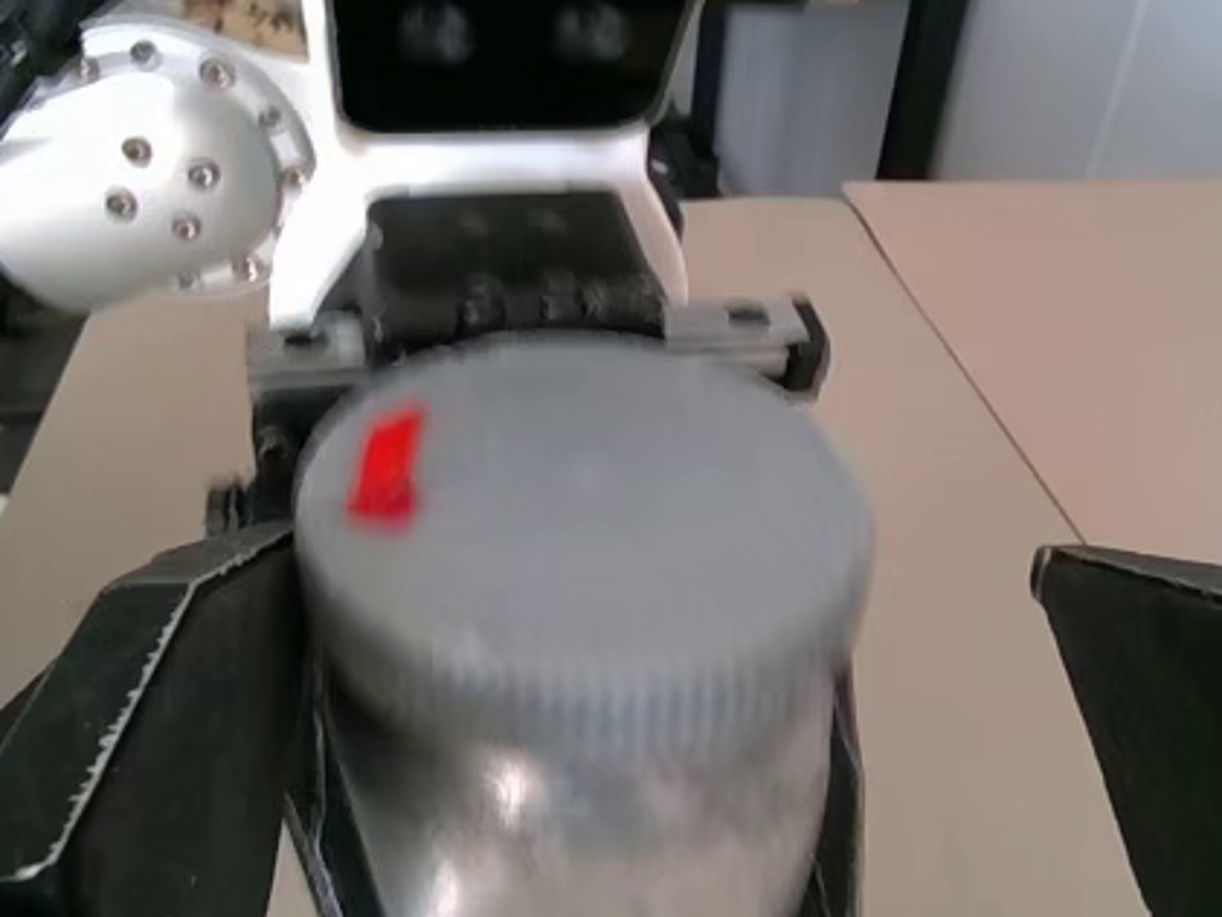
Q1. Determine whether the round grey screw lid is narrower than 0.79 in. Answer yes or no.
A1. No

